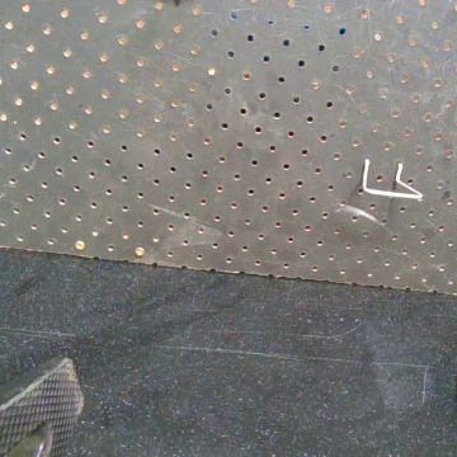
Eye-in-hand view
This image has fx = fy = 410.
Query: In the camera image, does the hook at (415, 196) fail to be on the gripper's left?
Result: yes
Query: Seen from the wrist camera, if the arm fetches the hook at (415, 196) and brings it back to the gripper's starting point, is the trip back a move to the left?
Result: yes
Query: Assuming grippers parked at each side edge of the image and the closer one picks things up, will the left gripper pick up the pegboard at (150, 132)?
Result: yes
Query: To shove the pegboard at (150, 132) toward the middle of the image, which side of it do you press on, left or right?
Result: left
